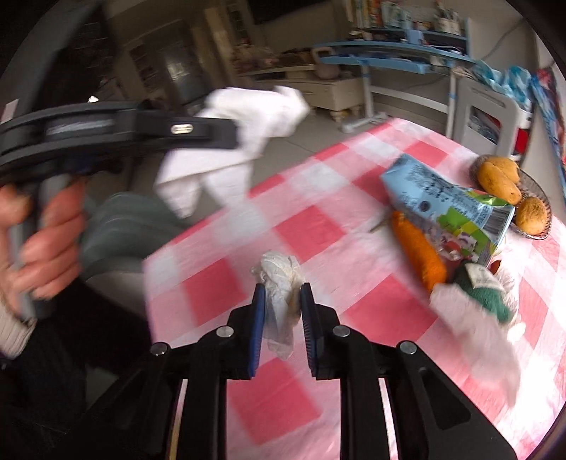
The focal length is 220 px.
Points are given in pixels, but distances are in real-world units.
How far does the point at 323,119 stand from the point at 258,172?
2.378 ft

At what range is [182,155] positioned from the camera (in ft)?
0.352

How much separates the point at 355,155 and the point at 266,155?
103.3cm

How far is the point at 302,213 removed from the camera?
9.00 inches

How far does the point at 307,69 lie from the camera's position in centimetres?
117.7

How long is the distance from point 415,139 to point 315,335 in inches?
13.32

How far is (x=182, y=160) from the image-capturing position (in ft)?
0.357

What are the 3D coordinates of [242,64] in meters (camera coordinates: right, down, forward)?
(-0.460, -1.937, 1.842)

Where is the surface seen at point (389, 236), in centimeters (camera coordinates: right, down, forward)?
(9.9, -0.1, 18.6)

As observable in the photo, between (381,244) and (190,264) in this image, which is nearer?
(381,244)

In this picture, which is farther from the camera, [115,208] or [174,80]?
[174,80]

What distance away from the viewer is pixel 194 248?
0.756 feet

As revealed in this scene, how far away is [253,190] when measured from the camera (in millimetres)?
272

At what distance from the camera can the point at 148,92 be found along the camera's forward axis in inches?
118.89

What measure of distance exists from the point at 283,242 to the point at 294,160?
3.250ft

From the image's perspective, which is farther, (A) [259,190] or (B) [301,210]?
(A) [259,190]

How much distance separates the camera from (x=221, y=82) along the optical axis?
327.7 centimetres

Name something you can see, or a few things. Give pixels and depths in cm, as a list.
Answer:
- orange knitted carrot (421,251): 14.4 cm
- blue-green snack bag (453,209): 13.0 cm
- table (318,219): 21.8 cm
- grey-green bin (117,234): 45.2 cm
